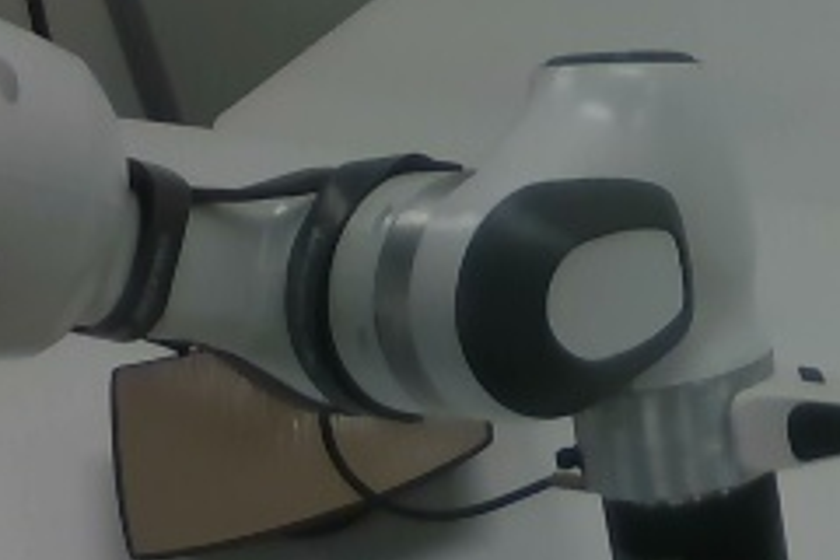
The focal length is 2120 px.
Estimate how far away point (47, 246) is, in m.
0.61
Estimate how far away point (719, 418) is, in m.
0.85
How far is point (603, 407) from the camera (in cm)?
85.1
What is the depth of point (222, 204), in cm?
80.6
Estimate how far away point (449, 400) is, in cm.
78.5
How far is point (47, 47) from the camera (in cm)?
62.7
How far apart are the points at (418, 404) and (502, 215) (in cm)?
8.8
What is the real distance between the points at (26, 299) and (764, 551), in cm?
36.0
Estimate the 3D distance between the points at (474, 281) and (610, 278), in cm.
5.4
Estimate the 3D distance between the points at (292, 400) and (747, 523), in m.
0.19
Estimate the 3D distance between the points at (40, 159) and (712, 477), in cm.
33.4
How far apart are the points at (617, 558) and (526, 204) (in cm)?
18.5
